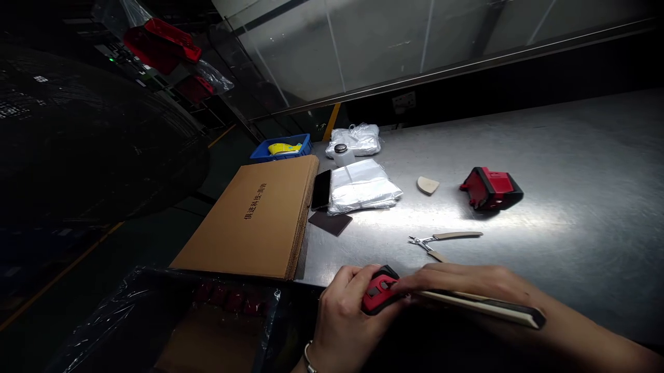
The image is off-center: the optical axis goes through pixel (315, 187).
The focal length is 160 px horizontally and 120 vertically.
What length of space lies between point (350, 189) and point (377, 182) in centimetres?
7.8

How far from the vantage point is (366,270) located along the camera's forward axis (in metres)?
0.217

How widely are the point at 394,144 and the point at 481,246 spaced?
45.5 cm

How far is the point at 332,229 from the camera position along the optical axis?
41.8cm

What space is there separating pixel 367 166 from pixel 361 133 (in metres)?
0.208

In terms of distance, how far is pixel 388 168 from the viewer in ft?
1.674

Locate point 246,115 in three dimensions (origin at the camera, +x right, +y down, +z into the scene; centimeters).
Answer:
(-28.3, -39.3, 66.8)

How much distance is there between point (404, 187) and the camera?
448 mm

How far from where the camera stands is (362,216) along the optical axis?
418mm

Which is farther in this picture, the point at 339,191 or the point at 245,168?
the point at 245,168

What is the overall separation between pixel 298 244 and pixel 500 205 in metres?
0.440

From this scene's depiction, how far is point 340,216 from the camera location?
433 millimetres

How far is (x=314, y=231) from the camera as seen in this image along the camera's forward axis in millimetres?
432

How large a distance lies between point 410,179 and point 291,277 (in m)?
0.444

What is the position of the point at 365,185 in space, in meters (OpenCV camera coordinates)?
(0.136, -0.009, 0.447)

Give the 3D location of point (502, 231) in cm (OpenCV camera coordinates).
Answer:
(36.1, 11.0, 31.4)

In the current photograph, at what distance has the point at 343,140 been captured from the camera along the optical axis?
0.600 m

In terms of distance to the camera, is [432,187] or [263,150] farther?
[263,150]

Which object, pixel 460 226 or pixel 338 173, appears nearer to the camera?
pixel 460 226

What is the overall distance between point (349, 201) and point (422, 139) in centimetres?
40.4

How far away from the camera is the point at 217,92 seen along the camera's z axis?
57.4cm

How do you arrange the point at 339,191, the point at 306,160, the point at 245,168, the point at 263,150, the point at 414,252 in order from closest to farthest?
1. the point at 414,252
2. the point at 339,191
3. the point at 306,160
4. the point at 245,168
5. the point at 263,150

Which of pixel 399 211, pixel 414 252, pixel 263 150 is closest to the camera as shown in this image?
pixel 414 252
